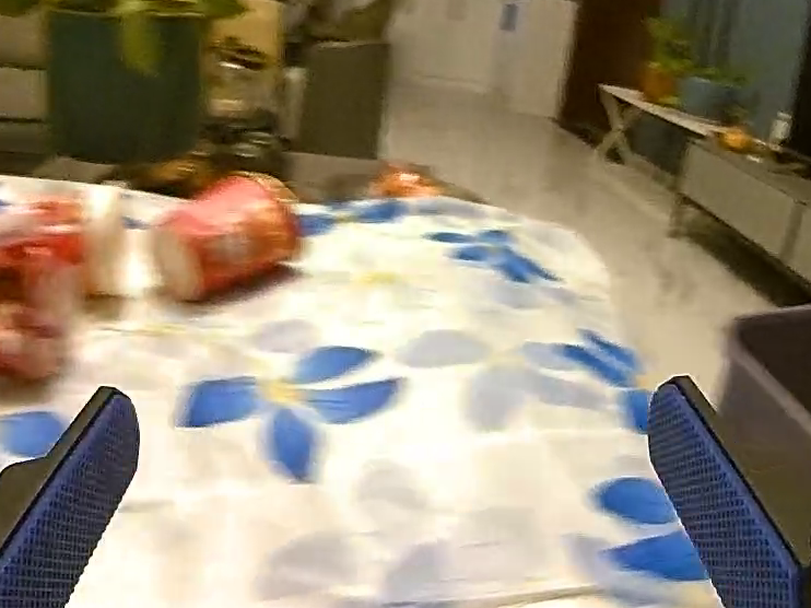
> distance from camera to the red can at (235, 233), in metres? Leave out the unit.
0.396
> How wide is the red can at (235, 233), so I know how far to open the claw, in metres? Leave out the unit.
0.062
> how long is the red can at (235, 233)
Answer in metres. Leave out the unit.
0.097
